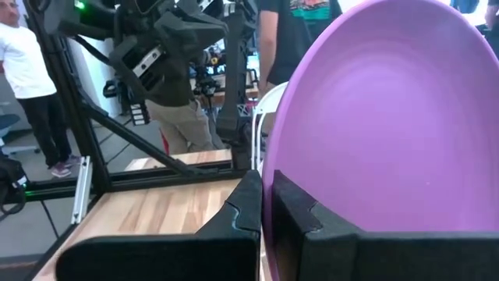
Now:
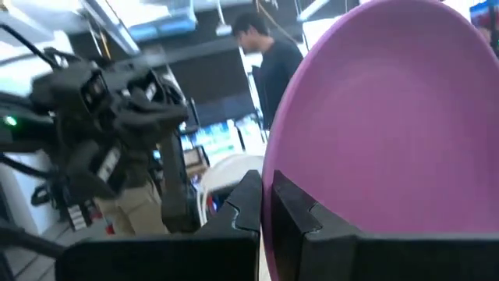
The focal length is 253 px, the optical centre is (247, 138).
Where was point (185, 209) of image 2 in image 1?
[236, 126]
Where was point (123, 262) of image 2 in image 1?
on the gripper
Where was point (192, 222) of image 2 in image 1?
[240, 138]
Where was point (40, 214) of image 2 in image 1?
[108, 103]
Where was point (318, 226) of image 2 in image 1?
on the gripper
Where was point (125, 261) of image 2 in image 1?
on the gripper
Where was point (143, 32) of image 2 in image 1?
out of view
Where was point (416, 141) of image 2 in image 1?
out of view
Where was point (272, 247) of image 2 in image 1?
on the gripper
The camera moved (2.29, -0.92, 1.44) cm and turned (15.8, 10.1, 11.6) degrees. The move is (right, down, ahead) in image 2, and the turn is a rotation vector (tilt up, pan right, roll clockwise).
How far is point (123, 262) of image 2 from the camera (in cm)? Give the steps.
In image 1: it moves with the camera, so can't triangulate
Depth ≈ 3.4 cm
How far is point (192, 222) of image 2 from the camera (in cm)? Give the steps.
In image 1: (240, 138)
Lens distortion: small
With the camera's turn undone = (240, 138) rotated by (-15.8, -10.1, -11.6) degrees = (201, 216)
Disparity in x = 201 - 192 = 9 px, too small to triangulate
Depth ≈ 53.6 cm
